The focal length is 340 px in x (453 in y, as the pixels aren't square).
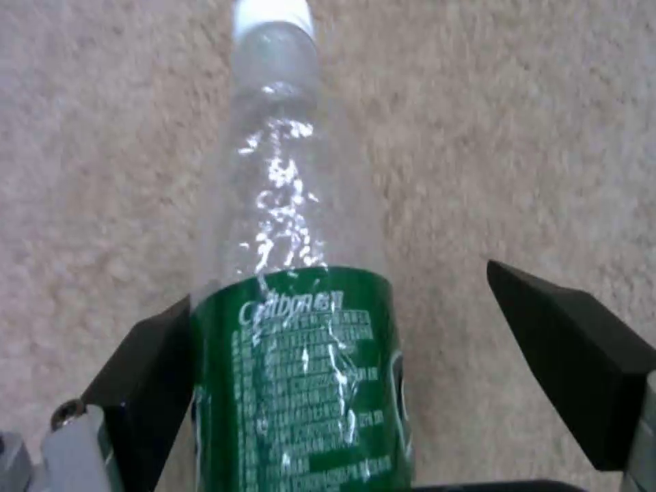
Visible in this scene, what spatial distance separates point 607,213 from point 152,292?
20.0 cm

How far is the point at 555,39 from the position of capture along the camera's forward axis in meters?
0.176

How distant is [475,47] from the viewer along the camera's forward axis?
0.560 ft

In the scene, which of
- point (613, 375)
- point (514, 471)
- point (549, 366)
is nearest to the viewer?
point (613, 375)

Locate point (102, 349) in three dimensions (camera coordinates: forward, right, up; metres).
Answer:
(0.123, -0.083, -0.030)

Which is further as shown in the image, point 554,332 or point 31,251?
point 31,251

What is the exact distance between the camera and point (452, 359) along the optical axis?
0.133 metres

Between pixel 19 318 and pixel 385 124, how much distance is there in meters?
0.157

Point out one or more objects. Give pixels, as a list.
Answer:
- bottle (294,321)

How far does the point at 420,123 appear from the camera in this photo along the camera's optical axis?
15.7 centimetres

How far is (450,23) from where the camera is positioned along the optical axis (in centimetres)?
17.3

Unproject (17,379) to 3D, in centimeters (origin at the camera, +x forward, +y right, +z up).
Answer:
(11.9, -11.0, -3.6)

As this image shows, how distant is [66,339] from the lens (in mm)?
123

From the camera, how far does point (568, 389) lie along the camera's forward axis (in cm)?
8.8

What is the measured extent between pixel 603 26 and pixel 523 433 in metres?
0.169

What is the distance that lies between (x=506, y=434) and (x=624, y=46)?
169mm

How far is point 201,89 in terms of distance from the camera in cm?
15.2

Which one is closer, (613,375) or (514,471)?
(613,375)
